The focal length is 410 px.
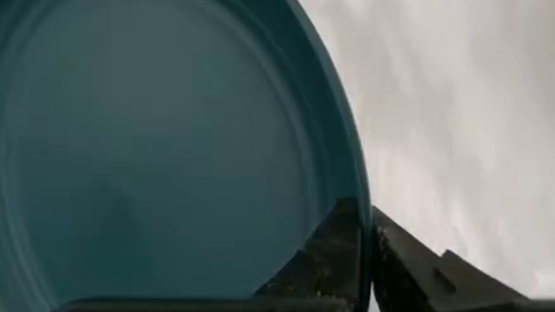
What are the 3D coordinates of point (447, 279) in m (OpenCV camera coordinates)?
(0.026, 0.019, 0.062)

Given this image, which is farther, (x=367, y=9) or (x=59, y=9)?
(x=367, y=9)

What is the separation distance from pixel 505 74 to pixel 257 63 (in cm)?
20.7

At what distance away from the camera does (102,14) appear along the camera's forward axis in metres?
0.15

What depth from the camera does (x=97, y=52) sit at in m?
0.15

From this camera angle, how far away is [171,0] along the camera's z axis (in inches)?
5.25

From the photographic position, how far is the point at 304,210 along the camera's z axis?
11.8cm

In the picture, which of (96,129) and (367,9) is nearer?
(96,129)

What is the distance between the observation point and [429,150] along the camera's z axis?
24.7cm

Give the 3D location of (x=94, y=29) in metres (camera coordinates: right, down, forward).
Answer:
(-0.063, -0.044, 0.148)

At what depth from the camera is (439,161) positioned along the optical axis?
24.3cm

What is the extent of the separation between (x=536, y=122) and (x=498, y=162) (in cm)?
3.6

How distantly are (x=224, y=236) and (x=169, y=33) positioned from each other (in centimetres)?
6.7

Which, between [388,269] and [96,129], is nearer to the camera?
[388,269]

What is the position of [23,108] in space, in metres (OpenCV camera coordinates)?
(-0.098, -0.018, 0.168)

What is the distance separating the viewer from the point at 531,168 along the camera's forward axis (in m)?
0.22

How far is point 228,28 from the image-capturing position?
0.12 metres

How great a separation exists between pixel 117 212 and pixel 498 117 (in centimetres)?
21.9

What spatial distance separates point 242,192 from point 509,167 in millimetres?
177

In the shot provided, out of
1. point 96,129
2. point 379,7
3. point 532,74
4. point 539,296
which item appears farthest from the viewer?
point 379,7

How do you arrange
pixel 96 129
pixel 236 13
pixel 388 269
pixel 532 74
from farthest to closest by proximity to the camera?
pixel 532 74 → pixel 96 129 → pixel 236 13 → pixel 388 269

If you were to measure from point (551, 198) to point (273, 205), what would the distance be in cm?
17.8

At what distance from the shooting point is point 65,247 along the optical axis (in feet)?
0.53
